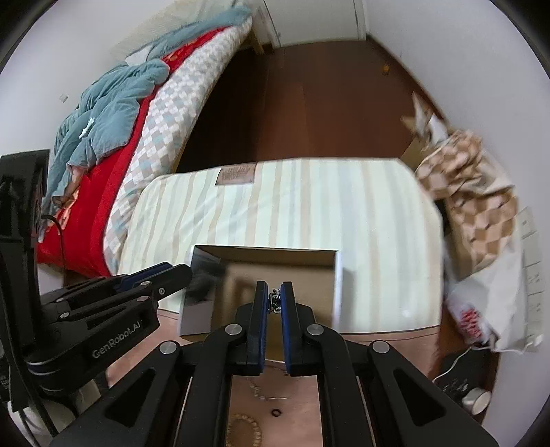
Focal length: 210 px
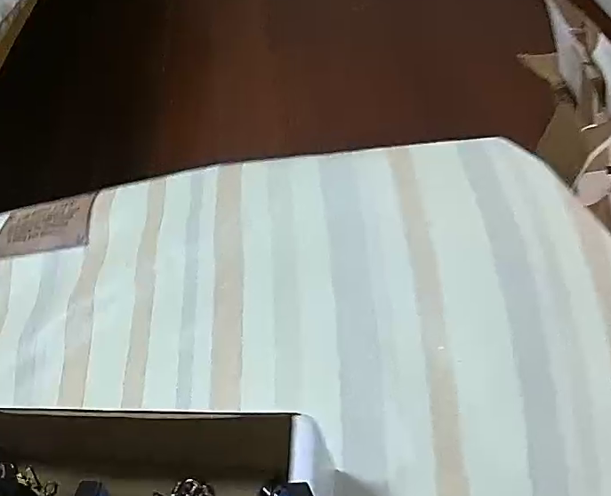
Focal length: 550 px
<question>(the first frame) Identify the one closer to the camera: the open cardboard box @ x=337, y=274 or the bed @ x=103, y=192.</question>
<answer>the open cardboard box</answer>
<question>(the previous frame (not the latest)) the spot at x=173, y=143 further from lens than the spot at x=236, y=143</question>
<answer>no</answer>
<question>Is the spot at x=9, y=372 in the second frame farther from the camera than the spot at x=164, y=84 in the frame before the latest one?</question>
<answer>no</answer>
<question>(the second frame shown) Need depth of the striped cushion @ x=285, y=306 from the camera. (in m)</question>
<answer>0.262 metres</answer>
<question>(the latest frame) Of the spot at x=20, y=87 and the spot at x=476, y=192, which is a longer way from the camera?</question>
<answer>the spot at x=20, y=87</answer>
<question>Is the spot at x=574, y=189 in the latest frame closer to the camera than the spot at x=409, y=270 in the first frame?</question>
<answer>no</answer>
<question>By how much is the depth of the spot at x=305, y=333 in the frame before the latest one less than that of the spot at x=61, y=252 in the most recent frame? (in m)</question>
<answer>0.232 metres</answer>
